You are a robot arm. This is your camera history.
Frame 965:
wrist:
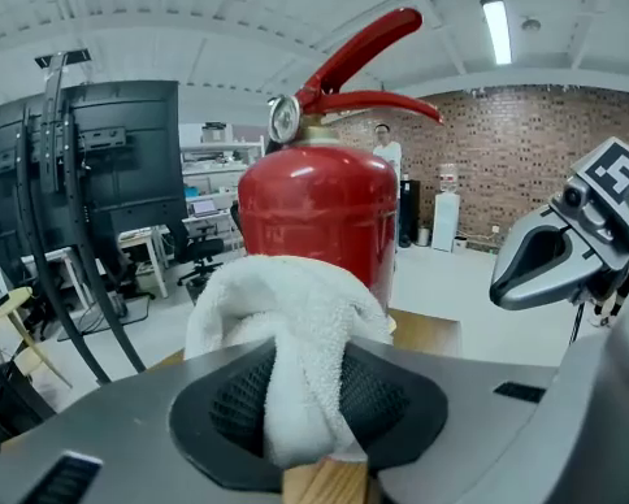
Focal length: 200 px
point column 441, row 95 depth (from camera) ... 226 cm.
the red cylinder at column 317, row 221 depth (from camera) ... 10 cm.
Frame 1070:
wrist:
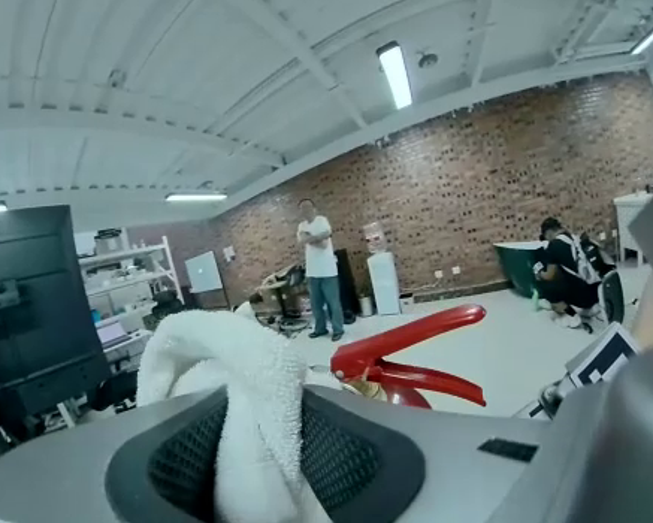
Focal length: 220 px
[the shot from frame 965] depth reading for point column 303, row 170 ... 10 cm.
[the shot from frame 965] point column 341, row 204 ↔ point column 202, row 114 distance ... 408 cm.
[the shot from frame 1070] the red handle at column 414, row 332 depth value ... 15 cm.
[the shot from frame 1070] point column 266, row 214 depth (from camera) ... 418 cm.
